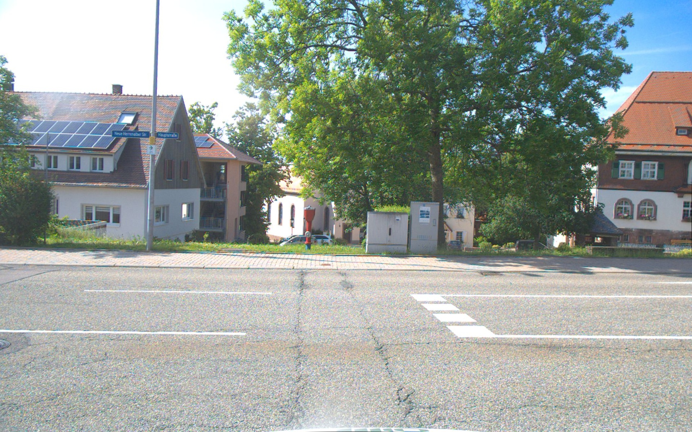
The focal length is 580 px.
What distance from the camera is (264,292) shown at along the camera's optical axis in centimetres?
980

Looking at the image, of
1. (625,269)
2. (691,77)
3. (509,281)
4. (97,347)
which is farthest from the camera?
(691,77)

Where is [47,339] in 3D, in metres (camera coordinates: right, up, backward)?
(-3.41, -1.35, -6.52)

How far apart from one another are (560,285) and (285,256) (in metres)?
6.84

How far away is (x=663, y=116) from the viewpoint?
5884 cm

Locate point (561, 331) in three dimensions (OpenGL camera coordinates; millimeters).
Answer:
(2664, -1435, -7384)

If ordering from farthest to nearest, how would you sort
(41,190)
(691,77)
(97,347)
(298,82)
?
(691,77) > (298,82) > (41,190) > (97,347)

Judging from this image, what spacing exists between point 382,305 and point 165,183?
1389 inches

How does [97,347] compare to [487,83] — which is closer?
[97,347]

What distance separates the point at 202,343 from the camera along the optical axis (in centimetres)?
633

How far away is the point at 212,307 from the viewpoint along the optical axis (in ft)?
27.7

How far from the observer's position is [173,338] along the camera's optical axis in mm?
6606

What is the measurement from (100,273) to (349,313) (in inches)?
250

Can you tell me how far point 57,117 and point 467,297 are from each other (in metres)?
40.7

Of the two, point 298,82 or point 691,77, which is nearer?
point 298,82

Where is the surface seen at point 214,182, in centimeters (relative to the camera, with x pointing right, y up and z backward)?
(-1611, 341, -6853)

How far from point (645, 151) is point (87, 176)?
49290mm

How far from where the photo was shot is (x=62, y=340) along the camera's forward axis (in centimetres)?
645

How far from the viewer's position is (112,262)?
13571 millimetres

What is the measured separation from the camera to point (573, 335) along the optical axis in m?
7.13

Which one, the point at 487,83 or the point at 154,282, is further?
the point at 487,83

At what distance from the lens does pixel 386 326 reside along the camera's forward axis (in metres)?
7.43

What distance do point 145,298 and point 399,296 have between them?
13.4ft
